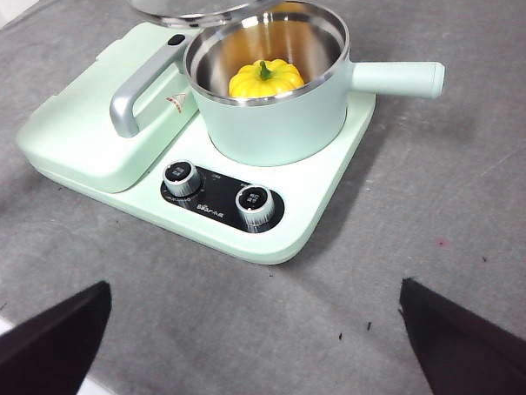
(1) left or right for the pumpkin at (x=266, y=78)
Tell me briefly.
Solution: Should be right.
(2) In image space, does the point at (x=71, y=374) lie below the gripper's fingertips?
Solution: Yes.
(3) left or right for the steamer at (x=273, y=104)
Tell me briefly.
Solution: Should be right.
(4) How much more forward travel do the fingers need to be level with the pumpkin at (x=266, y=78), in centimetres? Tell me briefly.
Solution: 30.5 cm ahead.
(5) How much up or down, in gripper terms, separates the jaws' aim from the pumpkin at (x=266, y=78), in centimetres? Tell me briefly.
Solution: 4.2 cm up in the tool frame.
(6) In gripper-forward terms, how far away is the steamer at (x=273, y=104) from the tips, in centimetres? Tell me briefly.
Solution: Looks like 23.5 cm.
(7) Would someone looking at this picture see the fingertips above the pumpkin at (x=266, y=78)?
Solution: No.
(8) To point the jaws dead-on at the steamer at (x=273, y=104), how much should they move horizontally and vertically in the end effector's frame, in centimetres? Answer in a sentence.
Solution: Move 1.5 cm right and 2.6 cm up.
